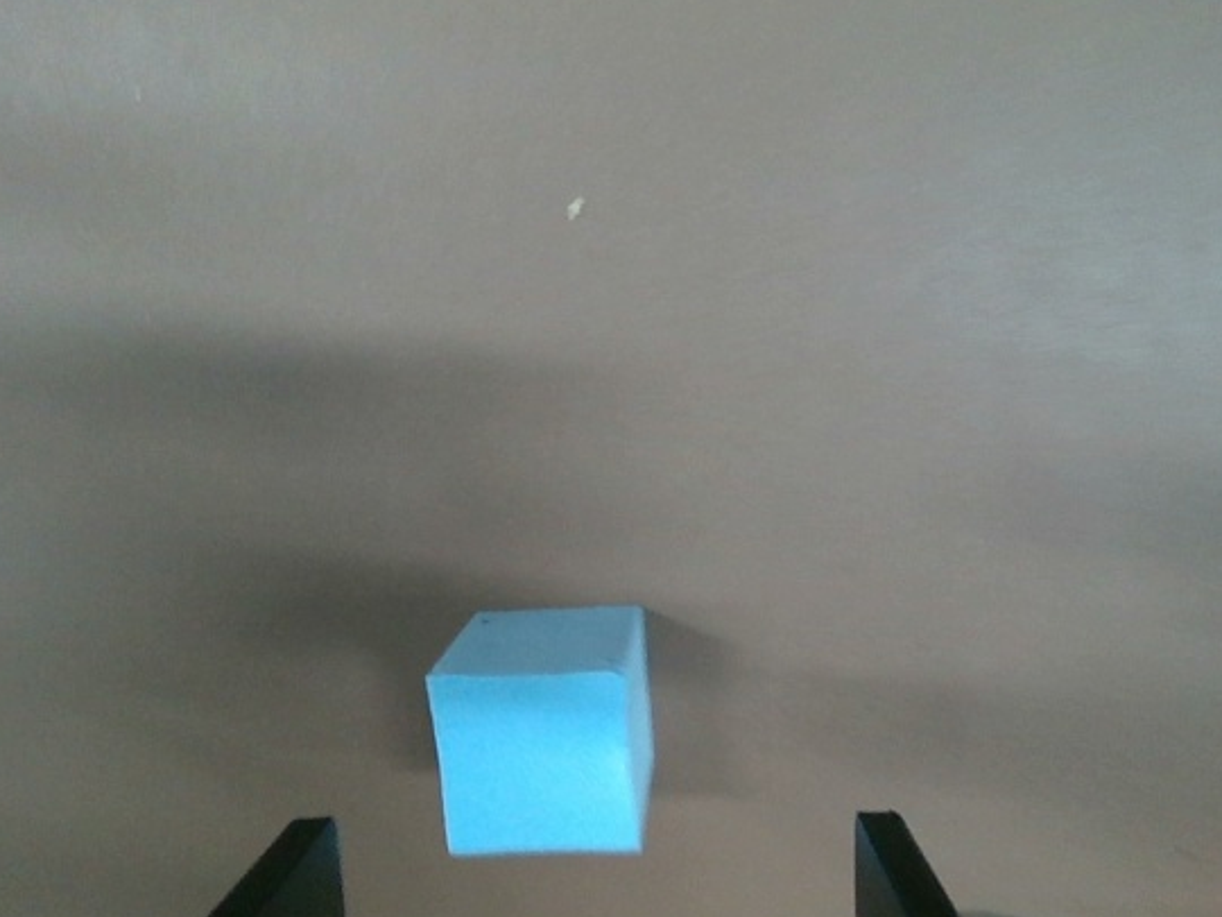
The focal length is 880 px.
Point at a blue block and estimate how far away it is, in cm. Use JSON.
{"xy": [541, 730], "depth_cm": 24.3}
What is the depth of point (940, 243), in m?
0.273
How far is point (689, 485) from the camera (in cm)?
29.5
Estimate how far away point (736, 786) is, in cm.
31.8
